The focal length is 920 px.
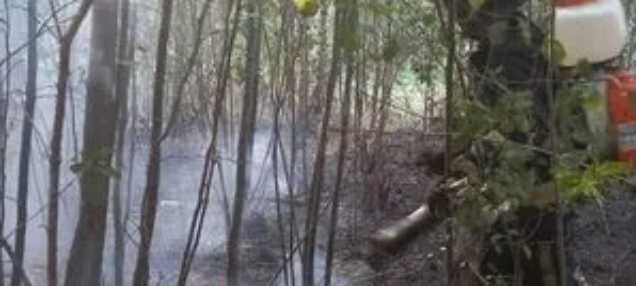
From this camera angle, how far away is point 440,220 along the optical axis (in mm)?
3150

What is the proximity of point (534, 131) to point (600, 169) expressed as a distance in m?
0.96

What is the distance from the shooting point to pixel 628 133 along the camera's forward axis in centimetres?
285

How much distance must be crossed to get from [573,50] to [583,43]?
0.04 meters

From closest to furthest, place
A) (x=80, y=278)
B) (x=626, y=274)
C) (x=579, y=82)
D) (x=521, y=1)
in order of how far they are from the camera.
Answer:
(x=579, y=82) < (x=521, y=1) < (x=80, y=278) < (x=626, y=274)

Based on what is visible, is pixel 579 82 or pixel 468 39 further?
pixel 468 39

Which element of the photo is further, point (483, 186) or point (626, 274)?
point (626, 274)

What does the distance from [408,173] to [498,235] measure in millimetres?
5369

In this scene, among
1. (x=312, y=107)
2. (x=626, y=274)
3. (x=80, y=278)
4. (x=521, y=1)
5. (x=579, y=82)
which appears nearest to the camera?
(x=579, y=82)

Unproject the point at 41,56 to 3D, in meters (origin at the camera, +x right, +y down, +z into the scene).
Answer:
(-1.61, -0.50, 5.58)

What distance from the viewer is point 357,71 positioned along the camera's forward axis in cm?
674

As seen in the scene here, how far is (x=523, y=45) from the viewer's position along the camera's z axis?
3158mm

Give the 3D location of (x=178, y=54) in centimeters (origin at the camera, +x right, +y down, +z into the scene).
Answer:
(-101, -64, 682)

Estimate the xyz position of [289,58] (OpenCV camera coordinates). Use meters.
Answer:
(-0.14, -0.42, 4.70)

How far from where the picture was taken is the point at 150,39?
735 centimetres

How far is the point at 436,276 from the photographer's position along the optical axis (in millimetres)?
5056

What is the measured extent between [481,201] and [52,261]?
127cm

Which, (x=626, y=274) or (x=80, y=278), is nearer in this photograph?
(x=80, y=278)

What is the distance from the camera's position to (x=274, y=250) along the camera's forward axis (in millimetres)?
6011

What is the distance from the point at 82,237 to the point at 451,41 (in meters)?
2.08

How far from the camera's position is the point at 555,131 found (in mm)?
2503

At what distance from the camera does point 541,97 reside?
311cm

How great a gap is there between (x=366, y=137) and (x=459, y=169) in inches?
176
